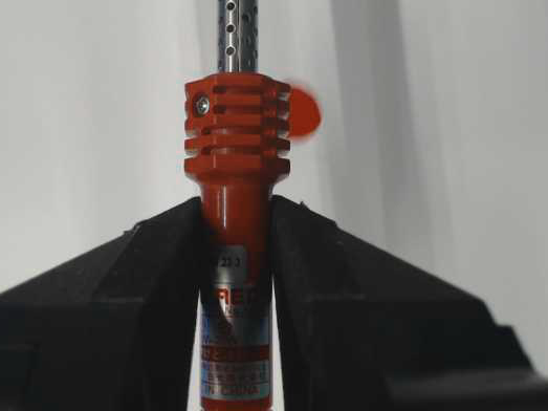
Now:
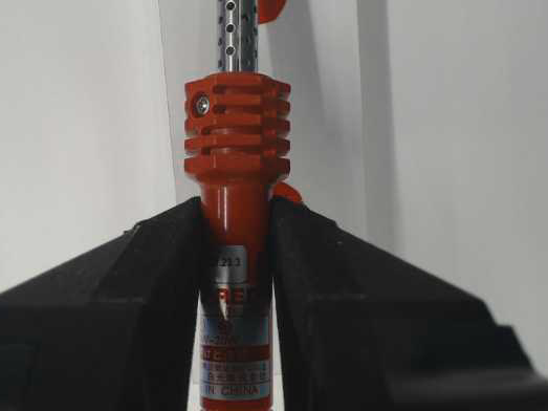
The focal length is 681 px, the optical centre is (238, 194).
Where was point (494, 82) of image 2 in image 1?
[488, 5]
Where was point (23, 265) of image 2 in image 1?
[68, 177]
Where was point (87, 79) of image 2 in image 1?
[125, 8]
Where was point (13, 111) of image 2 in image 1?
[61, 38]
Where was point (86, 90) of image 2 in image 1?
[125, 19]
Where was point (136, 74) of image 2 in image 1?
[168, 4]
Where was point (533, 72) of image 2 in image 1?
out of view
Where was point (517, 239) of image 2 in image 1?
[518, 150]
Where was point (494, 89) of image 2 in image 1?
[489, 12]
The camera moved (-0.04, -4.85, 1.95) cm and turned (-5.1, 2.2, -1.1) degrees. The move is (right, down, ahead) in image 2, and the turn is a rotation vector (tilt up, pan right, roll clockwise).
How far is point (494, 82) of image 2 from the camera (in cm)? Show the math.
Match in image 1: (488, 5)
Lens distortion: small
Corrected for the turn = (488, 5) rotated by (5.1, -2.2, 1.1) degrees = (470, -54)
Parallax in y = -54 - 82 = -136 px
Pixels from centre = -54 - 194 = -248 px
Depth = (focal length * move down - pixels from centre * move ahead) / parallax = (681 * (-4.85) - (-248) * 1.95) / (-136) = (-3302.85 - (-483.6)) / (-136) = -2819.25 / (-136) = 20.7 cm
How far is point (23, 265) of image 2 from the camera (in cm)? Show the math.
Match in image 1: (68, 177)
Lens distortion: small
Corrected for the turn = (68, 177) rotated by (5.1, -2.2, 1.1) degrees = (40, 112)
Parallax in y = 112 - 265 = -153 px
Pixels from centre = 112 - 194 = -82 px
Depth = (focal length * move down - pixels from centre * move ahead) / parallax = (681 * (-4.85) - (-82) * 1.95) / (-153) = (-3302.85 - (-159.9)) / (-153) = -3142.95 / (-153) = 20.5 cm
